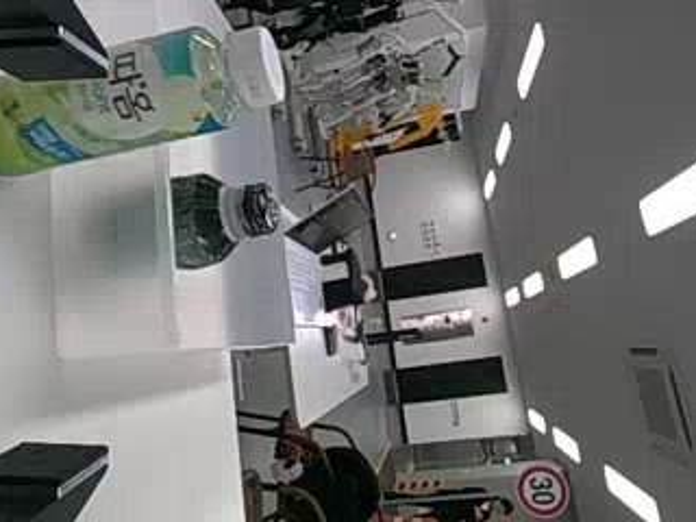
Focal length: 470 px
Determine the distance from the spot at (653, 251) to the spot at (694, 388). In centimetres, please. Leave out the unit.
91.4
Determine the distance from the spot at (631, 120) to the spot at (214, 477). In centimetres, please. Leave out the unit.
365.4
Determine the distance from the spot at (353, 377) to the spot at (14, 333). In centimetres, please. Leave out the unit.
165.0
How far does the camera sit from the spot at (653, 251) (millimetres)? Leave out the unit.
3240
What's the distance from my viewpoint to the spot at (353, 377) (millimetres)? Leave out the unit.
1856
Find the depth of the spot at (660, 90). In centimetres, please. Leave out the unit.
287.2
